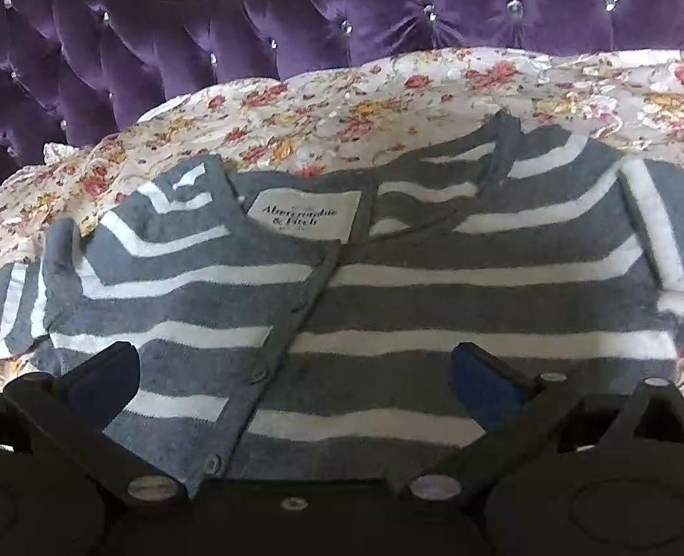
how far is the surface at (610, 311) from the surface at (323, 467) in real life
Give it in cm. Around 12.4 centimetres.
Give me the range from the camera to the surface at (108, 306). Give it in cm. Around 25.1 centimetres.
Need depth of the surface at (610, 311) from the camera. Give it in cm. Around 17.0 centimetres.
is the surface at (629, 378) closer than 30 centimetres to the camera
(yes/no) Yes.
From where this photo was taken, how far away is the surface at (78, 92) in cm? Around 59.9 centimetres.
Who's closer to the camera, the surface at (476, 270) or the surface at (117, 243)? The surface at (476, 270).
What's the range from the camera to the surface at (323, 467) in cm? Around 15.7 centimetres.
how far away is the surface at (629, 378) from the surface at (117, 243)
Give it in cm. Around 30.0 centimetres.
